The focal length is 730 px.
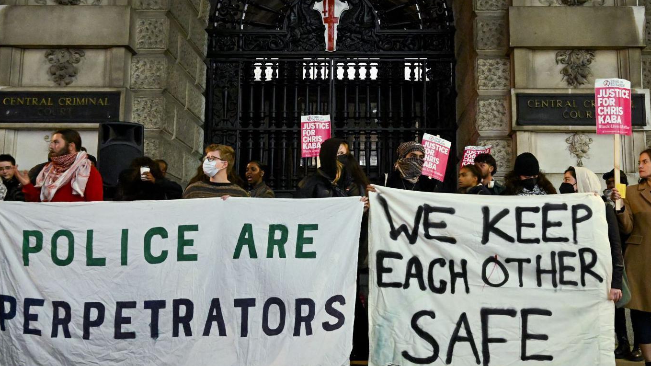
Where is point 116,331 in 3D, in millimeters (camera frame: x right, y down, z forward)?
(-1675, 1190, 5756)

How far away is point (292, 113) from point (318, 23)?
4.75 feet

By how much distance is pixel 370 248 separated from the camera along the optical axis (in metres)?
5.80

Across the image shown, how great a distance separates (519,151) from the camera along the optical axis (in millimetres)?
9187

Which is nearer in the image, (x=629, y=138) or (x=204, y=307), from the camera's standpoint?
(x=204, y=307)

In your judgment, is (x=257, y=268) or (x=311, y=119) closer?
(x=257, y=268)

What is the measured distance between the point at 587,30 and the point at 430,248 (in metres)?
5.04

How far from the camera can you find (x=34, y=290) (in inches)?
235

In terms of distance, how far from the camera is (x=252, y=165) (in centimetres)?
833

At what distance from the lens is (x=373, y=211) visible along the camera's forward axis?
5883 millimetres

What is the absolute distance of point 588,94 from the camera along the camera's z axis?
9.24m

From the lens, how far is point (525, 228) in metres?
5.78

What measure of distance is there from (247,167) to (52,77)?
3.21 meters

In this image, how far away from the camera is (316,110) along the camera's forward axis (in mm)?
10896

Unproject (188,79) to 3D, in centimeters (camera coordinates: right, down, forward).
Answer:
(-198, -150, 1051)

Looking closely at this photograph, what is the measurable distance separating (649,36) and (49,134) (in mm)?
7982

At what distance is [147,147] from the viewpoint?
9.45m

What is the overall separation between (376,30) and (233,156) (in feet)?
17.3

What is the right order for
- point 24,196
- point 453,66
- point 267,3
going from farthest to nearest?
point 267,3
point 453,66
point 24,196

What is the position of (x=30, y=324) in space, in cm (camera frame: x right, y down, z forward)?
(-242, 116, 591)

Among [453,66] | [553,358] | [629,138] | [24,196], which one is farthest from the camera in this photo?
[453,66]

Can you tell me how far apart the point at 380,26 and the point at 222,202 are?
6.07 meters

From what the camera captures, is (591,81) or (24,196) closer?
(24,196)
